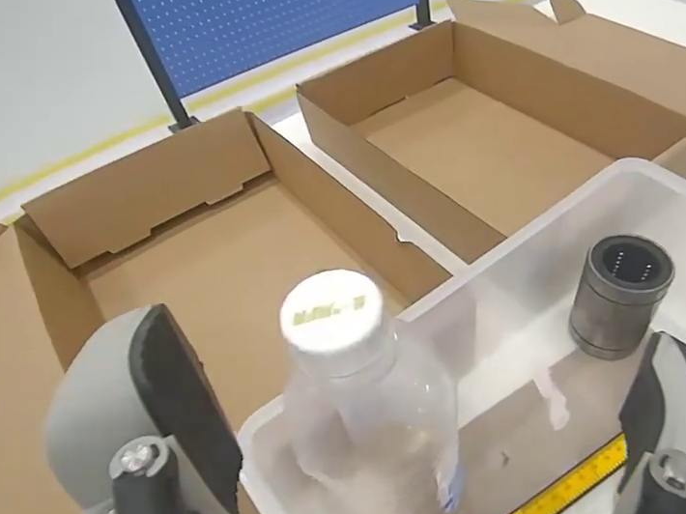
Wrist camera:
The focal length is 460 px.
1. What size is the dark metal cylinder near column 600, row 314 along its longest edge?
8.3 cm
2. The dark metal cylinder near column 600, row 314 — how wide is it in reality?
4.6 cm
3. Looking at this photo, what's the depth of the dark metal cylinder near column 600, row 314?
28.8 cm
